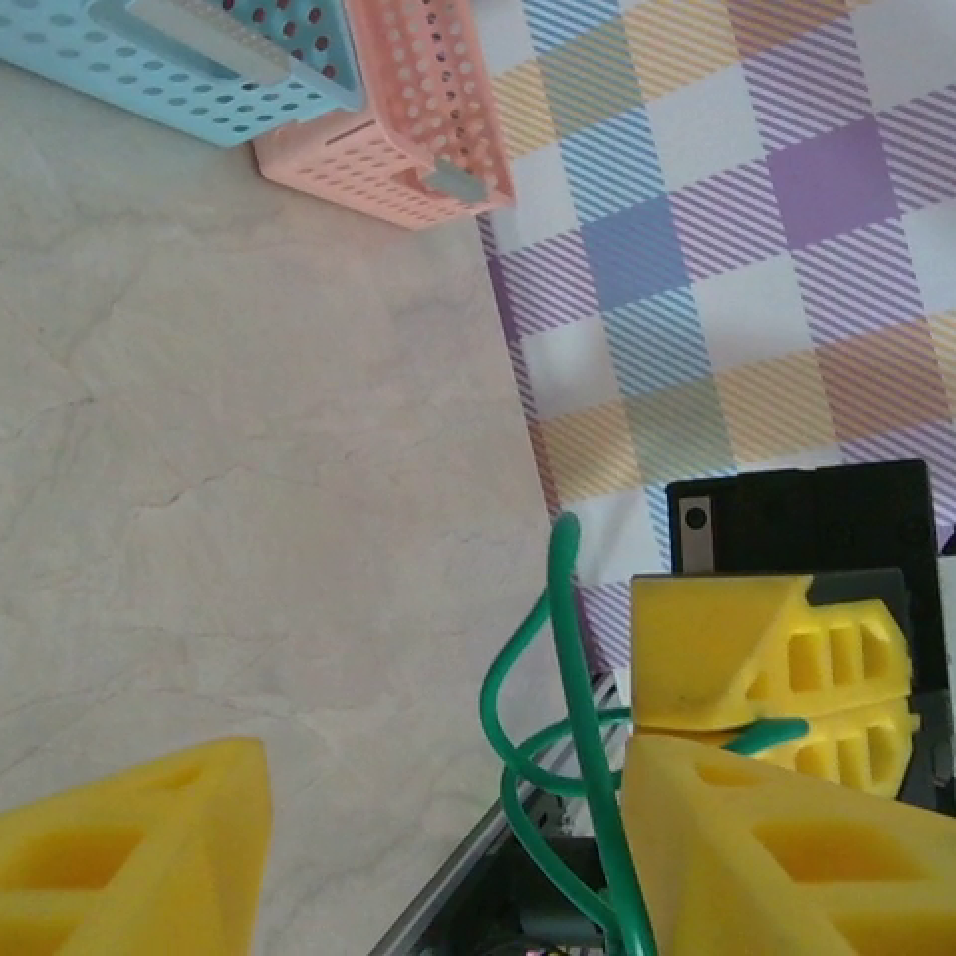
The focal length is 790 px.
How far should the hand move laterally to line up with the blue basket at 226,70 in cm? A rough figure will do. Count right as positive. -9
What side-to-side motion aligns the claw with the pink basket at 417,160 in cm? A rough figure will do. Positive means right. -1
How far past the fingertips, in the pointing direction, is the blue basket at 226,70 in cm? A rough figure will do. 31
In the direction the gripper is pointing, how far off is the pink basket at 417,160 in cm? A rough figure will do. 39
How far should the fingers shift up or down, in the wrist frame, to be in line with the blue basket at 226,70 in cm? A rough figure will do. Positive means down. -8
